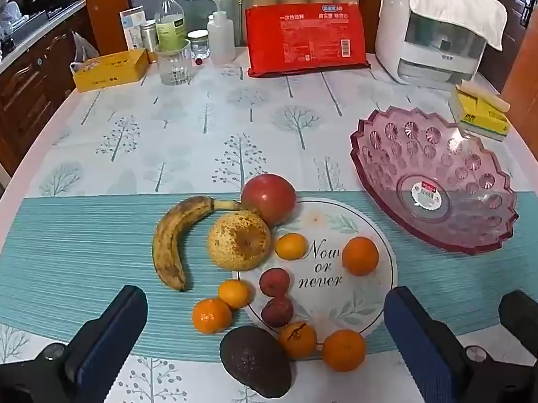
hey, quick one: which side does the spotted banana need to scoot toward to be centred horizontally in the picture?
Right
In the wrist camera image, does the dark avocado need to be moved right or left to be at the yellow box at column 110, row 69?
Left
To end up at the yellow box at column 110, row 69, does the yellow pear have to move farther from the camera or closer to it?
Farther
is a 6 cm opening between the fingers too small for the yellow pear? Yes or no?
Yes
